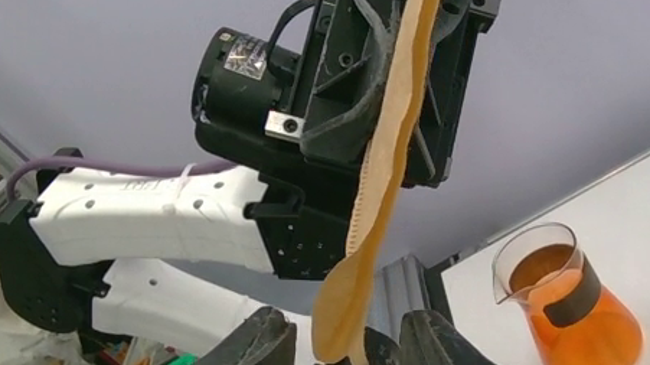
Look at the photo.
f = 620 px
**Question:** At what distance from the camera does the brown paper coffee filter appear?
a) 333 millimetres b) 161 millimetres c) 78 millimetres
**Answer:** b)

